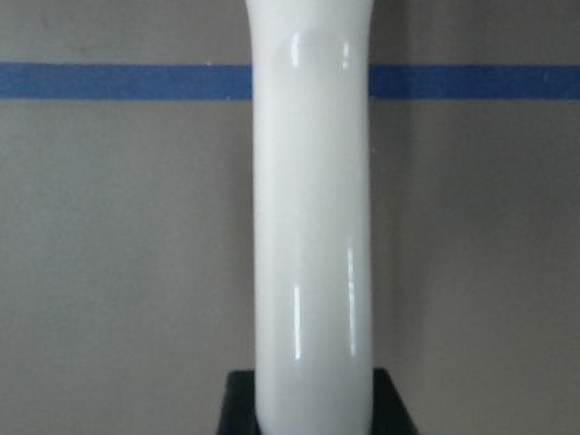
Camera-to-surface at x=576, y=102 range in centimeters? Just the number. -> 18.9
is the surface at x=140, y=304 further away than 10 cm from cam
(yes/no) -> yes
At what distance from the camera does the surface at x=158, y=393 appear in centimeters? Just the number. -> 20.7
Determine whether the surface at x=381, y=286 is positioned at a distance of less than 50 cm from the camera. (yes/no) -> yes
